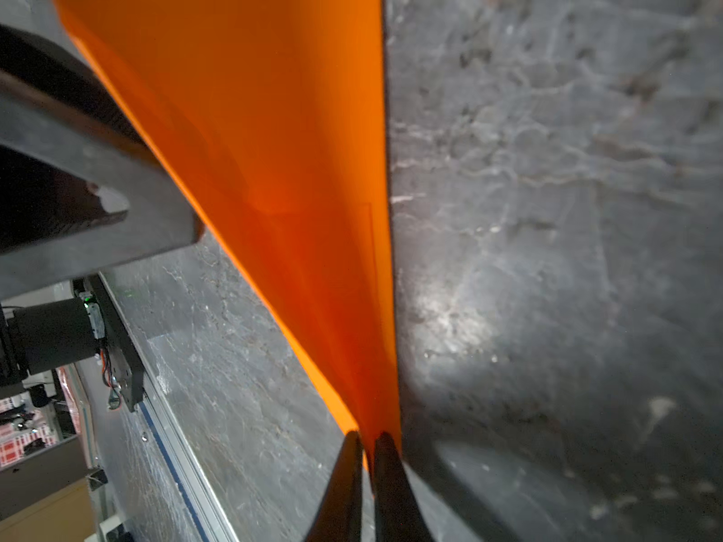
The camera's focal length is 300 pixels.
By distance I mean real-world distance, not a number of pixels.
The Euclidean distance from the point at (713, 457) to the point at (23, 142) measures 14 centimetres.
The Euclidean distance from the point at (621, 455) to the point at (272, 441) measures 14 centimetres.
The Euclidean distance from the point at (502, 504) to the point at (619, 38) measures 10 centimetres.
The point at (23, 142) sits 6 centimetres from the camera.
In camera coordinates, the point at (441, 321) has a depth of 8 centimetres.
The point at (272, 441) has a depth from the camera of 15 centimetres.
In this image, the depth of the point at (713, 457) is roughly 5 centimetres.
